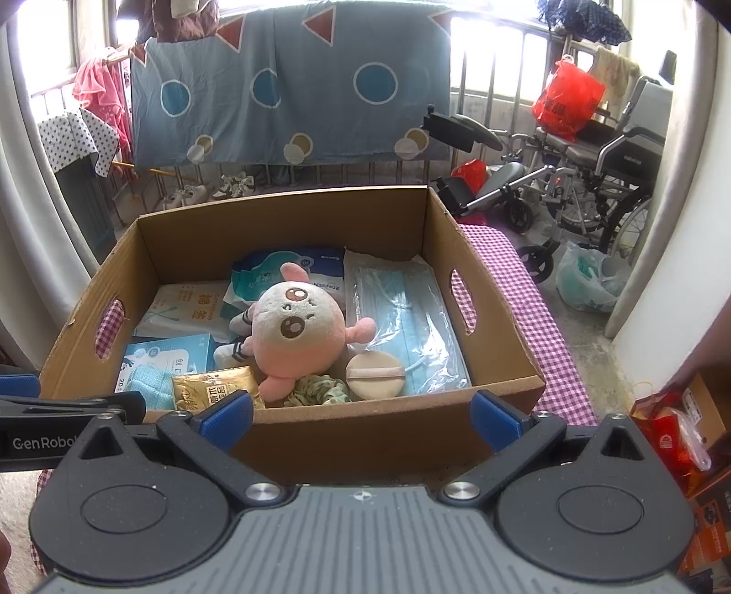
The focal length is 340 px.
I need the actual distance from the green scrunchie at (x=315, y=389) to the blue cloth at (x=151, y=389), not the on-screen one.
6.1 inches
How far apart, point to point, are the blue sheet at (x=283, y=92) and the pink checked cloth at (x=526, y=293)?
59.0 inches
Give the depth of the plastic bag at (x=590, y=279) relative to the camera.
38.3 inches
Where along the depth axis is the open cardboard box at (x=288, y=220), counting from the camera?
14.8 inches
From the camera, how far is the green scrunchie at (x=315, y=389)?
11.1 inches
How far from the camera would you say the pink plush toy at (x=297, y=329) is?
11.1 inches
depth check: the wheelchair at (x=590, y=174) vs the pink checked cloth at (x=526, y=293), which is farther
the wheelchair
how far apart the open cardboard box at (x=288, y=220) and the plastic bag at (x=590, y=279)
41.1 inches
